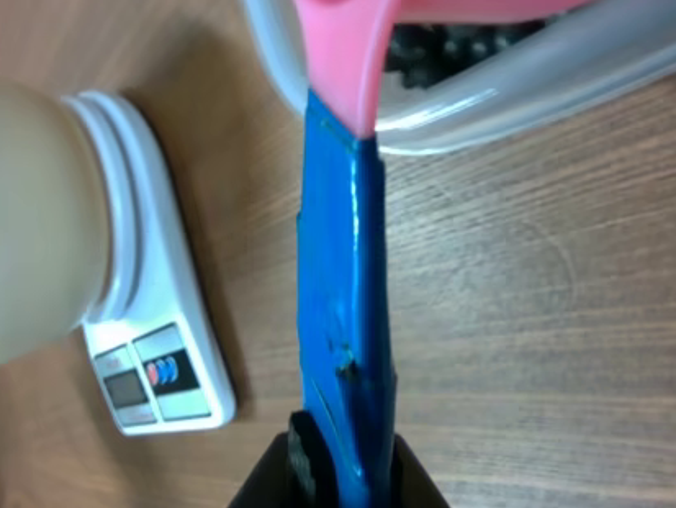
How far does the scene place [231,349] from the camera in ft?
0.956

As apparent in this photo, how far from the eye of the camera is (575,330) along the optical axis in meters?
0.157

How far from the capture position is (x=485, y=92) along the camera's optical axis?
89 millimetres

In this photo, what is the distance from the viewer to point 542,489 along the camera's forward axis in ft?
0.563

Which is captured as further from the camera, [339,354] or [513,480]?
[513,480]

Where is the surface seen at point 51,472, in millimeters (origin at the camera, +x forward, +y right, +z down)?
(602, -328, 251)

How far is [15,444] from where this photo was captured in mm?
711

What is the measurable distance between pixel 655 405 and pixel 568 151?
7.5cm

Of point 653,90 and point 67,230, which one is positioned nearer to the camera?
point 653,90

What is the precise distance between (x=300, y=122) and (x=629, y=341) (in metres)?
0.151

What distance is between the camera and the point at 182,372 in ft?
0.964

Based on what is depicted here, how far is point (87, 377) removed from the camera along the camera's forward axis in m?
0.464

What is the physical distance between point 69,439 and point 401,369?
0.461m

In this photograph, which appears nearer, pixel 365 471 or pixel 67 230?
pixel 365 471

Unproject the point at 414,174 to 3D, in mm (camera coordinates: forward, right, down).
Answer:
(191, 28, -28)

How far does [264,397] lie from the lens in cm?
27.6

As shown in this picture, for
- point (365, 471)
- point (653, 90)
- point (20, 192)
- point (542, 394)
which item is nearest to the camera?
point (365, 471)

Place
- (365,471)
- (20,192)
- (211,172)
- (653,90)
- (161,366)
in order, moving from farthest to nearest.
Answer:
(161,366)
(211,172)
(20,192)
(653,90)
(365,471)

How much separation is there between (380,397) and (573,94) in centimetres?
5.8

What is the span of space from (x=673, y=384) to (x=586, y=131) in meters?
0.073

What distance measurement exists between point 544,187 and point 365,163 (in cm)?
10.9

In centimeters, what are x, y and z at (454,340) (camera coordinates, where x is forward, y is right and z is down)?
(18.8, 4.2, 3.1)

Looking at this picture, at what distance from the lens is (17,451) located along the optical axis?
710 millimetres
